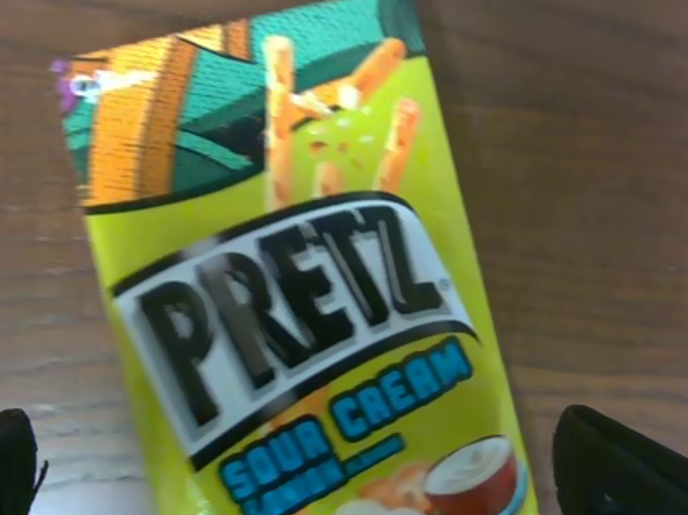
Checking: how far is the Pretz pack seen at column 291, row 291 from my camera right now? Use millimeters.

105 millimetres

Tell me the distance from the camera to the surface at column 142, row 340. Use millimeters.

103 millimetres

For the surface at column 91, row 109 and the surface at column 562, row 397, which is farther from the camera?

the surface at column 562, row 397

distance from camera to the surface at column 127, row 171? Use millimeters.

107 millimetres

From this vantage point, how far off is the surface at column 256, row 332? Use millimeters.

103 millimetres

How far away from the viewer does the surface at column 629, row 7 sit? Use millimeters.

151 millimetres

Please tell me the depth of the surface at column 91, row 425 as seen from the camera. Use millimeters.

124 millimetres

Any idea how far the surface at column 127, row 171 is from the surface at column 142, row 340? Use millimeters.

35 millimetres

